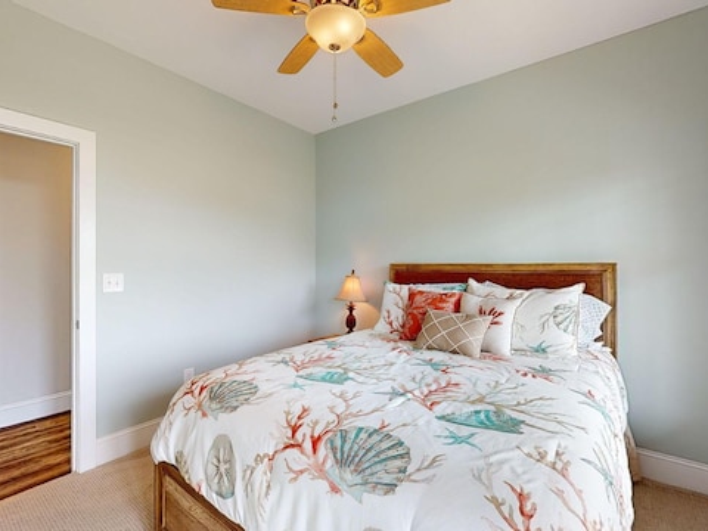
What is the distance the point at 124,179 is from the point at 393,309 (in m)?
2.02

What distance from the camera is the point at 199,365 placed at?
2.90 m

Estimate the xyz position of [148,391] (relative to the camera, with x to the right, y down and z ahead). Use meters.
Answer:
(-1.45, 0.88, 2.56)

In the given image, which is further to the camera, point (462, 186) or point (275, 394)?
point (462, 186)

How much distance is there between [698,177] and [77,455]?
154 inches

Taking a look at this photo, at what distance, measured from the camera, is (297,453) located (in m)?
1.15

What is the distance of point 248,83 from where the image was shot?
285 centimetres

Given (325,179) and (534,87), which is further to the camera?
(325,179)

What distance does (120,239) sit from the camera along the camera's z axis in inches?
94.0

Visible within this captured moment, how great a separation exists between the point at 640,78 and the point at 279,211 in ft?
9.06

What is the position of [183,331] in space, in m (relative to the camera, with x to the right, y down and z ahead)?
(-1.29, 0.49, 2.78)

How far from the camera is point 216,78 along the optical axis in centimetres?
278

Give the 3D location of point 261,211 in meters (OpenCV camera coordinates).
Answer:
(-0.85, -0.49, 3.42)

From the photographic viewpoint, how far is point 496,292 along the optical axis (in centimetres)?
248

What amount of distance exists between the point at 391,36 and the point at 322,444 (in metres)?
2.29

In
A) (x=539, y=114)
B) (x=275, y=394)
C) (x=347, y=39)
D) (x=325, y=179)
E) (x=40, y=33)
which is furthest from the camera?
(x=325, y=179)

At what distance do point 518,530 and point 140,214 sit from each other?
8.59 ft

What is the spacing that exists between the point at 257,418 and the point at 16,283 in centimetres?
298

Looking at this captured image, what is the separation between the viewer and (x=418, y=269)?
127 inches

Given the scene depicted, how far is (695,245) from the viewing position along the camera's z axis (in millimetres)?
2233

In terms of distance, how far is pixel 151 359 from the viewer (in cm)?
257

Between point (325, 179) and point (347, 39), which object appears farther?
point (325, 179)

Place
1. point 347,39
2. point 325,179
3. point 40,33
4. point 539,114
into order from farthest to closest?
point 325,179, point 539,114, point 40,33, point 347,39
